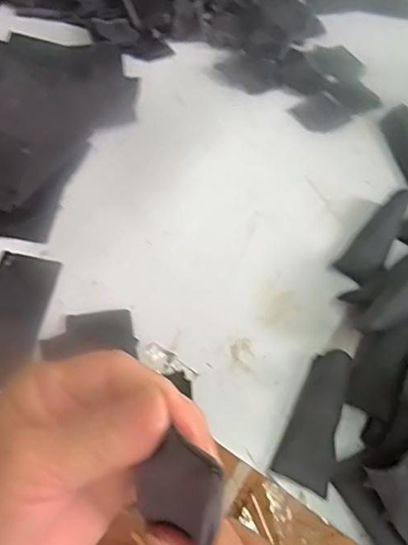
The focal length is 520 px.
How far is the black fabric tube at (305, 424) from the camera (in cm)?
39.3
